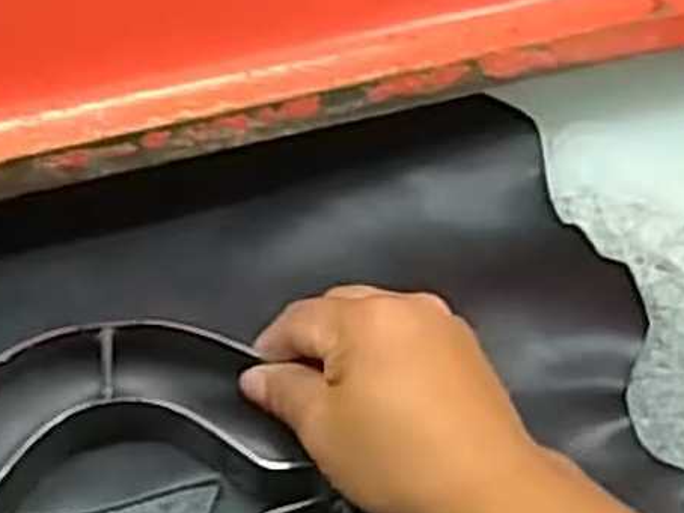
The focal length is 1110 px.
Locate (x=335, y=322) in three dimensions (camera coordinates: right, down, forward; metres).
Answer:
(-0.003, 0.025, 0.409)

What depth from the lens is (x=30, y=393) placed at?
434 millimetres

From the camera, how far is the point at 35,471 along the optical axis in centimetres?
43.6

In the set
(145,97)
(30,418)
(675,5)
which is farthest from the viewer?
(675,5)

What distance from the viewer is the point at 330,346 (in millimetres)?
406

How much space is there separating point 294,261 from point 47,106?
13.4 cm

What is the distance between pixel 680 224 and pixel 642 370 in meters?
0.09

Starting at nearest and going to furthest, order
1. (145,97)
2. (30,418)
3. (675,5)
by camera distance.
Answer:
(30,418), (145,97), (675,5)

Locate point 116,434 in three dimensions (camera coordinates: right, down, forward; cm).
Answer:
(-9.3, 7.3, 44.9)

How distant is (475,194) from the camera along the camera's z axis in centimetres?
55.3

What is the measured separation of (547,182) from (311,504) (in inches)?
9.00

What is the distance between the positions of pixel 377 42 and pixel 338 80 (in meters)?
0.03

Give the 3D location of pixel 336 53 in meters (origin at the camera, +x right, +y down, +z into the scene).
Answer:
(-0.003, -0.089, 0.501)

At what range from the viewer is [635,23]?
0.56 metres

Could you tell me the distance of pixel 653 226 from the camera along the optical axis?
566 mm

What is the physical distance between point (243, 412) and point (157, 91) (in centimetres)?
14.3

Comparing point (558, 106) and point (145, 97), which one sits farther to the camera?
point (558, 106)

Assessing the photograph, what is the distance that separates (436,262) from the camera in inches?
20.69

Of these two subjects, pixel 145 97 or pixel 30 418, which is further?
pixel 145 97

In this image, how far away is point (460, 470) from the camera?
14.73 inches

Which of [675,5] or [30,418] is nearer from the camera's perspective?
[30,418]

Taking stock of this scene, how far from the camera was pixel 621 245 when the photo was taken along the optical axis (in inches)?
21.79

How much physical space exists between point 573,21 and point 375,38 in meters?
0.10
